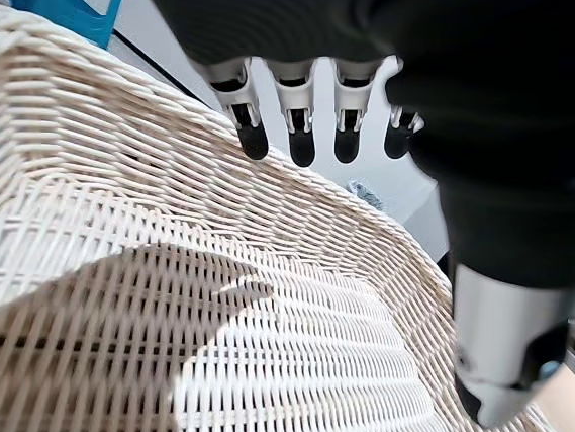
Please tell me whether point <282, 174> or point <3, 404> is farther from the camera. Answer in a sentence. Looking at point <282, 174> and point <3, 404>, the one further back is point <282, 174>.
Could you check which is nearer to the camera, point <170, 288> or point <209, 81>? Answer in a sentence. Of point <170, 288> and point <209, 81>, the shallower in depth is point <209, 81>.
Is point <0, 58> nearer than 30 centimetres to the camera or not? yes
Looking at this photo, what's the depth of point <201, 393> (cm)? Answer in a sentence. Looking through the camera, point <201, 393> is about 13.1 centimetres away.
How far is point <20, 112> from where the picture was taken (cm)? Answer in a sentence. Seen from the camera, point <20, 112> lies at a depth of 14.2 centimetres.
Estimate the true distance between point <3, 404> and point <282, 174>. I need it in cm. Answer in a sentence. Going straight from point <3, 404> to point <282, 174> covers 16.9 centimetres.
